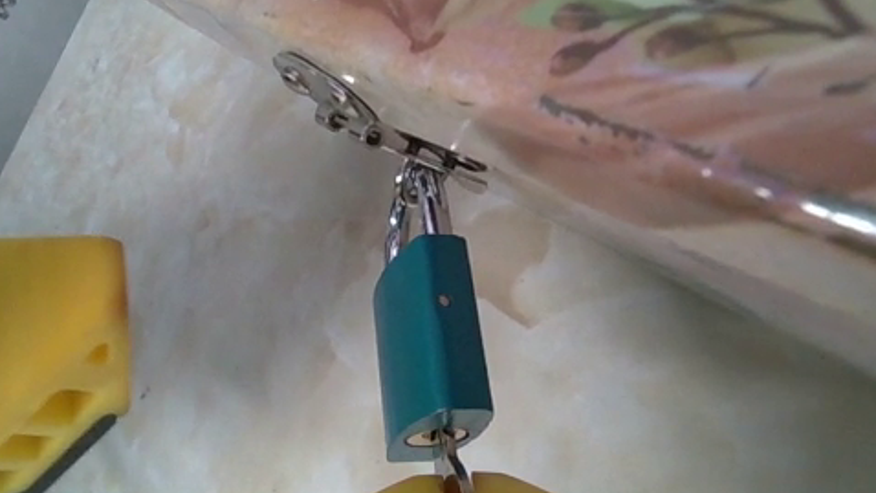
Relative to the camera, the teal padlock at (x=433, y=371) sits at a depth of 3.4 inches.
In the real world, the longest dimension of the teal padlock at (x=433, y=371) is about 1.5 inches.
